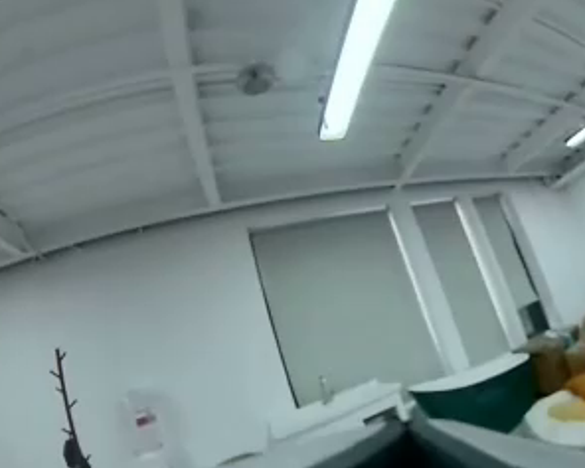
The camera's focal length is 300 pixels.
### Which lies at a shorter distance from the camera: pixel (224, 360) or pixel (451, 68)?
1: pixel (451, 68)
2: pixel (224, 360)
1

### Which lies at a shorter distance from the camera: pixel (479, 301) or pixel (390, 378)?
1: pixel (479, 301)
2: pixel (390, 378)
2

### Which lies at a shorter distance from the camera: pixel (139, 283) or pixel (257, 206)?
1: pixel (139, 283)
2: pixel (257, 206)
1

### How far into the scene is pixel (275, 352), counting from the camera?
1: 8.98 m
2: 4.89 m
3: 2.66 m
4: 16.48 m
3

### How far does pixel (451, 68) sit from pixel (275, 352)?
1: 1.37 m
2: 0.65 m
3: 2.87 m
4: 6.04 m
3

